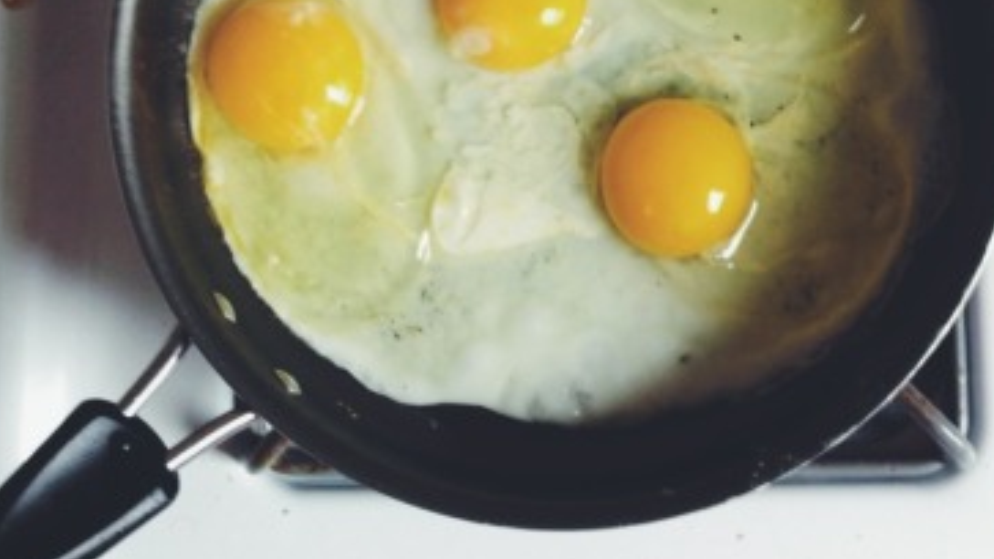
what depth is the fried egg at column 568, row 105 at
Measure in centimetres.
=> 68.9 centimetres
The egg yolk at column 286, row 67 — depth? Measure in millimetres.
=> 663 millimetres
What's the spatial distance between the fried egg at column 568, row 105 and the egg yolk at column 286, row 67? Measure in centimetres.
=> 7.9 centimetres
